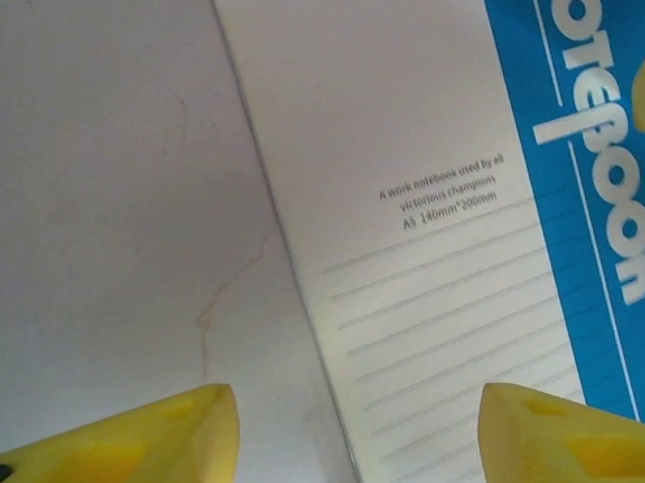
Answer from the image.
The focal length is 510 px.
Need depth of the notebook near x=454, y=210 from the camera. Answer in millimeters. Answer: 146 millimeters or so.
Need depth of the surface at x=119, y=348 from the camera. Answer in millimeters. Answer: 128 millimeters or so.
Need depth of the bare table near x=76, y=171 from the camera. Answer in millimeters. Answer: 123 millimeters or so.
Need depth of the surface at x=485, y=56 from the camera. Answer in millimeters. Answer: 145 millimeters or so.
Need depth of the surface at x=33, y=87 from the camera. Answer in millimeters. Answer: 120 millimeters or so.
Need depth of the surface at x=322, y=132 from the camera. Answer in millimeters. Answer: 136 millimeters or so.
